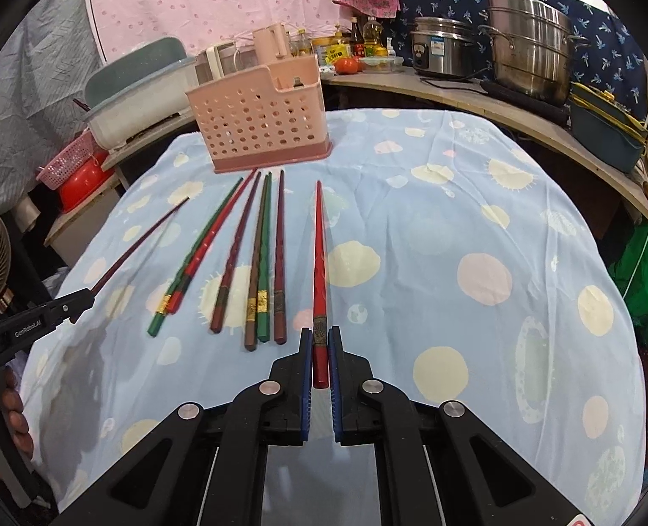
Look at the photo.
As seen in the photo, which lies farther from the camera: the spot at (440, 371) or the spot at (268, 284)?
the spot at (268, 284)

Find the distance between the spot at (357, 207) and the camera. (Unit: inches) Round it. Say it as you would aloud.
ten inches

The spot at (384, 83) — depth (inches)? Round it. Say it as you would aloud.
twenty-five inches

Depth of the spot at (346, 164) from the viewer (inches)? Round it. Say it as you would aloud.
twelve inches

What's the distance between the spot at (440, 371) and the spot at (268, 284) (inches)? Round it. Say it as you would aloud.
five inches

